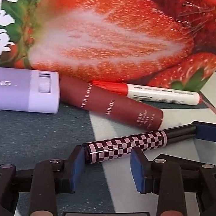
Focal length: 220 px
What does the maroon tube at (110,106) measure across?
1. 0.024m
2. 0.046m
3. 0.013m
1
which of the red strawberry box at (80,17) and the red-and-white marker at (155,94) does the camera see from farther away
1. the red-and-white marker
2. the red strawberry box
1
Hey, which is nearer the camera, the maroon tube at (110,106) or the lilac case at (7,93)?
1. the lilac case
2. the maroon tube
1
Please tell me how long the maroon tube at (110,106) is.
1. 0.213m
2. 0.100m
2
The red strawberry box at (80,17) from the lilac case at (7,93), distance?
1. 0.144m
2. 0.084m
2
